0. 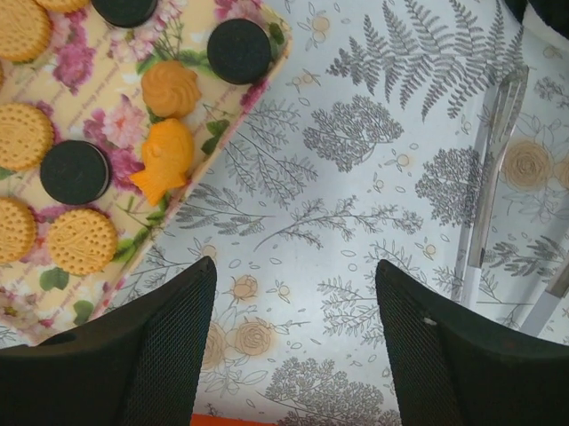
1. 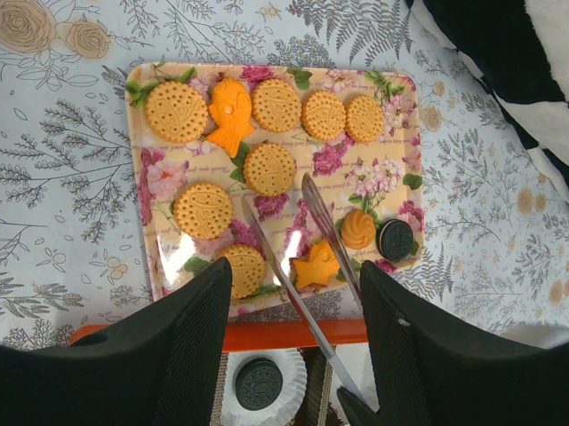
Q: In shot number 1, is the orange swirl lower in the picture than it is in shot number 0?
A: yes
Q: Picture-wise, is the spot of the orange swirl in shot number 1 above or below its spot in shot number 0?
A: below
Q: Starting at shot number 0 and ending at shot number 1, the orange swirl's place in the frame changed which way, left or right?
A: right
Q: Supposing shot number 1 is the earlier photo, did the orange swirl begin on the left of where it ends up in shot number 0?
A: no
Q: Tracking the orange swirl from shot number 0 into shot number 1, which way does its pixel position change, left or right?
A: right
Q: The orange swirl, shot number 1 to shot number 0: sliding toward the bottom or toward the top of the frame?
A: toward the top
